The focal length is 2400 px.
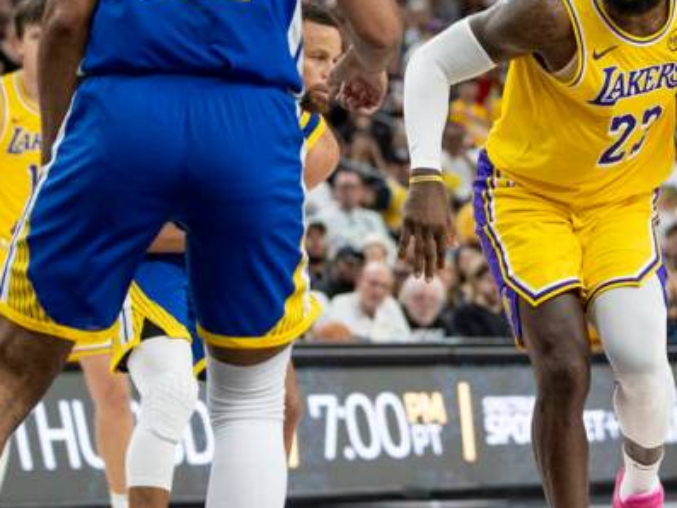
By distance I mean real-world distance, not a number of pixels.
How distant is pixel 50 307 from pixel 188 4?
699 mm

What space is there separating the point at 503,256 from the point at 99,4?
227 cm

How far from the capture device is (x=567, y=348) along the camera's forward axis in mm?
6865

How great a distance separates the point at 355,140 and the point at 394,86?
1236 mm

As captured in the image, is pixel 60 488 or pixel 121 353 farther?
pixel 60 488

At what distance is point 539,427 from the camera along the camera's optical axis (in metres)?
6.94

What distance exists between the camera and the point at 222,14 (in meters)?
5.03

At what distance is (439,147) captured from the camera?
6641mm

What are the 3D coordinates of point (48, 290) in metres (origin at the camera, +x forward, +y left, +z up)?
(5.06, 0.61, -0.08)

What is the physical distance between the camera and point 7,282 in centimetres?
512

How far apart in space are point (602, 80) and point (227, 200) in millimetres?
2169

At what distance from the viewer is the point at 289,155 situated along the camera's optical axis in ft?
16.8

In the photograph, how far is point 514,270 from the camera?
7034 mm

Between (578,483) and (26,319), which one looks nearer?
(26,319)

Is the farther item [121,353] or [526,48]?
[121,353]

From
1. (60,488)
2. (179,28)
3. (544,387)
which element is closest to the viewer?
(179,28)

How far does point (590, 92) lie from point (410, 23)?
45.6 ft

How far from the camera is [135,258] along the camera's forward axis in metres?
5.14

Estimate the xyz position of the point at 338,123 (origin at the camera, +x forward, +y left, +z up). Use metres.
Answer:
(19.25, 0.00, 1.05)

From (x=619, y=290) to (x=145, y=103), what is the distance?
93.8 inches

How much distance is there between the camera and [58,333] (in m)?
5.09

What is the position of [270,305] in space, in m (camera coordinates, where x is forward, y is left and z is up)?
(5.16, 0.15, -0.11)

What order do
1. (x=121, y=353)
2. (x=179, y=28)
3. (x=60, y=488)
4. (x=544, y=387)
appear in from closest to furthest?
(x=179, y=28)
(x=544, y=387)
(x=121, y=353)
(x=60, y=488)
